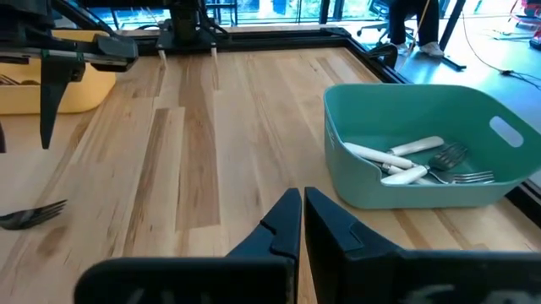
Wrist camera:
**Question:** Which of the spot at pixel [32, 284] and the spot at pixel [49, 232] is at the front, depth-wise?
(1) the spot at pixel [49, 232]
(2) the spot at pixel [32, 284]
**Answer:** 2

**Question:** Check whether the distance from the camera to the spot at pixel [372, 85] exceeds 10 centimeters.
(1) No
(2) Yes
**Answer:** 2

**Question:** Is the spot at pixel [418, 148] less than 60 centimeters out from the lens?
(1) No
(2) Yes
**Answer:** 2

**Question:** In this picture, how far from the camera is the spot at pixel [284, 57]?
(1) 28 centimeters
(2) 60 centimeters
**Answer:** 2

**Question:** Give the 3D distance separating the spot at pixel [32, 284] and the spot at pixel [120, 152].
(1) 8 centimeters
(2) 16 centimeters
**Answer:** 2

